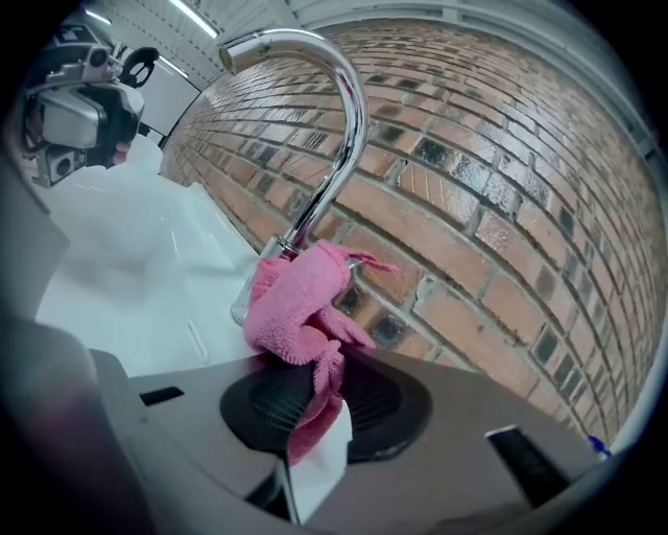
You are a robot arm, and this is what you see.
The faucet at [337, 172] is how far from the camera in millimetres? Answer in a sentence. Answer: The range from the camera to the faucet at [337, 172] is 138 millimeters.
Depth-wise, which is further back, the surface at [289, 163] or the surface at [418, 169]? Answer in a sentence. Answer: Of the surface at [289, 163] and the surface at [418, 169], the more distant from the viewpoint is the surface at [289, 163].
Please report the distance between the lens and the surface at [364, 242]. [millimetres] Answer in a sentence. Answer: Seen from the camera, the surface at [364, 242] lies at a depth of 203 millimeters.
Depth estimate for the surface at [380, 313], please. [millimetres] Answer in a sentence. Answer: From where the picture was taken, the surface at [380, 313] is about 186 millimeters away.
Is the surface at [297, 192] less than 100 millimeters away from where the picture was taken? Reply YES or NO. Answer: NO
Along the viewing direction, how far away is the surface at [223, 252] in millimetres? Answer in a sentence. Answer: The depth at the surface at [223, 252] is 248 millimeters.
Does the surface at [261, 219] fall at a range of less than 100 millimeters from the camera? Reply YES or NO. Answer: NO
